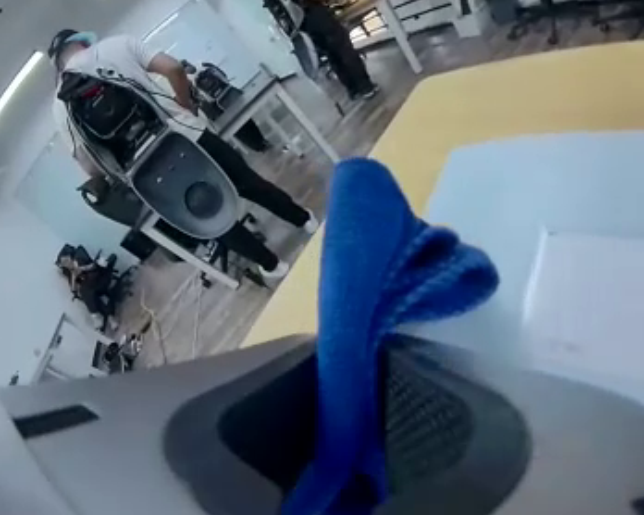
Input: Which one is more distant from the lens: the surface at (x=210, y=332) or the surface at (x=219, y=126)? Format: JSON
Output: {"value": "surface at (x=210, y=332)"}
Input: The surface at (x=252, y=271) or the surface at (x=272, y=158), which one's closer? Format: JSON
Output: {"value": "surface at (x=252, y=271)"}
Input: Estimate the camera's range to the surface at (x=443, y=32). In feet, please. Format: JSON
Output: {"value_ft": 6.9}
Input: How much distance separates the camera from the surface at (x=341, y=145)? In feet, please. Format: JSON
Output: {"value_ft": 6.9}
Input: The surface at (x=421, y=17) is how far from the camera? In feet, please. Format: JSON
Output: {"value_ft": 7.6}
